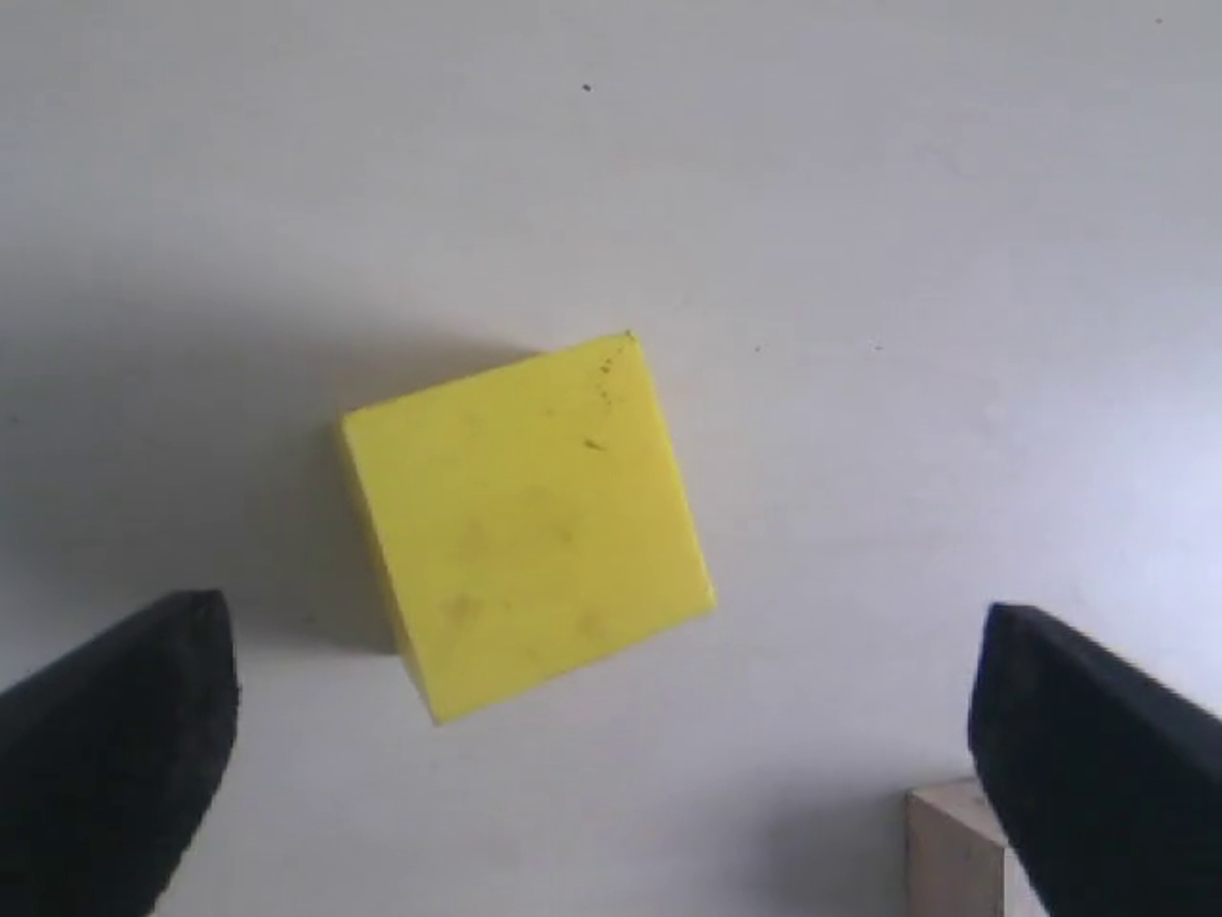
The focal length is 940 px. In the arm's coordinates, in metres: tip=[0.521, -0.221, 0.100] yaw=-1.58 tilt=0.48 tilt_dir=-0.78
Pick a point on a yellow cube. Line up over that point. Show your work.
Yellow cube: at (520, 488)
Going straight down, the gripper lands at: (510, 582)
Offset right in the image ≈ 0.002 m
Offset up in the image ≈ 0.017 m
Image right, in the arm's axes = (cos(yaw), sin(yaw)) = (cos(-1.58), sin(-1.58)) = (-0.009, -1.000)
Image up, in the arm's axes = (-sin(yaw), cos(yaw)) = (1.000, -0.009)
Move = offset right × image right + offset up × image up = 0.002 × (-0.009, -1.000) + 0.017 × (1.000, -0.009) = (0.017, -0.002) m
New position = tip + move = (0.521, -0.221) + (0.017, -0.002) = (0.538, -0.223) m
Length of the move = √(0.017² + (-0.002)²) = 0.017 m
Lined up before moving (within 0.02 m)? 0.017 < 0.02, so yes
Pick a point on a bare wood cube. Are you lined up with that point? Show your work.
Bare wood cube: at (965, 870)
Going straight down, the gripper lands at: (510, 582)
Offset right in the image ≈ 0.131 m
Offset up in the image ≈ -0.090 m
Image right, in the arm's axes = (cos(yaw), sin(yaw)) = (cos(-1.58), sin(-1.58)) = (-0.009, -1.000)
Image up, in the arm's axes = (-sin(yaw), cos(yaw)) = (1.000, -0.009)
Move = offset right × image right + offset up × image up = 0.131 × (-0.009, -1.000) + (-0.090) × (1.000, -0.009) = (-0.091, -0.130) m
New position = tip + move = (0.521, -0.221) + (-0.091, -0.130) = (0.430, -0.351) m
Length of the move = √((-0.091)² + (-0.130)²) = 0.159 m
Lined up (within 0.02 m)? 0.159 ≥ 0.02, so no
